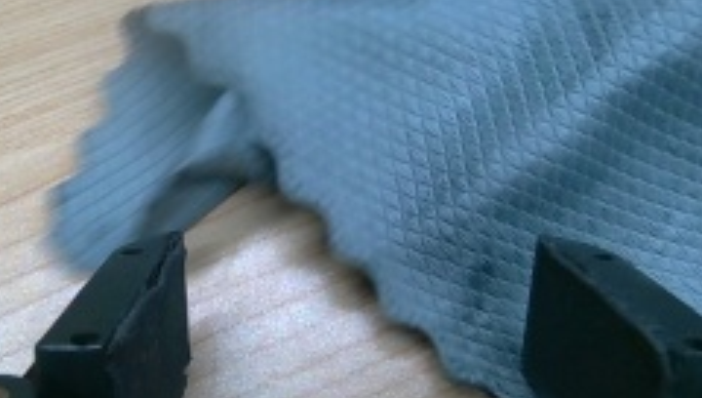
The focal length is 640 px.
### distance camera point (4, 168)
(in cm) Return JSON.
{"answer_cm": 12.3}

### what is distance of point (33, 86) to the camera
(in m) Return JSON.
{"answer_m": 0.136}

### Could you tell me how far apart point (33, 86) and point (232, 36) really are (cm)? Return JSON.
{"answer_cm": 5.5}

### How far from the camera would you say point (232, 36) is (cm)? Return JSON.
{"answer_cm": 11.2}

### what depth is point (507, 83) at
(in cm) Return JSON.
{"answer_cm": 10.3}

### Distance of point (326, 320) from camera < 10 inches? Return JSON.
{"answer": true}

